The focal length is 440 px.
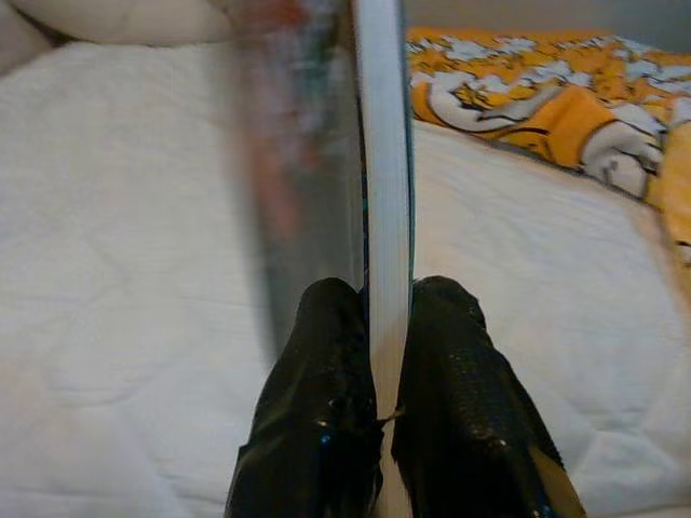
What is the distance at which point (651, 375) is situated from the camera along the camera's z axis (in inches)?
13.51

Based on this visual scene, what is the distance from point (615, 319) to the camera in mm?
378

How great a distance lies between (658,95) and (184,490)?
38.63 inches

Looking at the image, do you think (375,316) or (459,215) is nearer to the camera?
(375,316)

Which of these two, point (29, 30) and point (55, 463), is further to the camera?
point (29, 30)

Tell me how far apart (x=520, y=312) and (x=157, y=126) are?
585 millimetres

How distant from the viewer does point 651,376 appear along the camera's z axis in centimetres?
34.2

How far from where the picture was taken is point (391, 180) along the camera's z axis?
0.230 ft

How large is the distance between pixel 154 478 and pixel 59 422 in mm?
78

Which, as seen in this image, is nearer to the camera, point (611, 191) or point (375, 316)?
point (375, 316)

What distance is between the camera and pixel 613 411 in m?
0.33

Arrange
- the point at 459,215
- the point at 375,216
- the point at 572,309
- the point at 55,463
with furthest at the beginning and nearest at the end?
the point at 459,215 > the point at 572,309 > the point at 55,463 > the point at 375,216

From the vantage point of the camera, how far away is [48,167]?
21.84 inches

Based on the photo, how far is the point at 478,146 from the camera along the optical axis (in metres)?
0.64

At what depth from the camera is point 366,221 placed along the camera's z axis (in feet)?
0.25

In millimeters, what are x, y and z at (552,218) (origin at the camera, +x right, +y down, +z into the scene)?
(234, -43, 494)

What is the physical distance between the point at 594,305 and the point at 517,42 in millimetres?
987

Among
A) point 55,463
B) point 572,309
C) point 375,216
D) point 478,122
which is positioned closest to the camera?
point 375,216

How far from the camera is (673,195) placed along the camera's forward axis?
0.47m

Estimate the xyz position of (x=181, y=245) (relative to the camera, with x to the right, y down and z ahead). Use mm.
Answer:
(-163, -10, 434)

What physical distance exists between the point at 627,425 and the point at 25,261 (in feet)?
1.73

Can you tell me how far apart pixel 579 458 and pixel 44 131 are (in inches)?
30.47

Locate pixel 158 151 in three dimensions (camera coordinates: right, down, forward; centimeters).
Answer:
(-25.8, -14.4, 60.0)
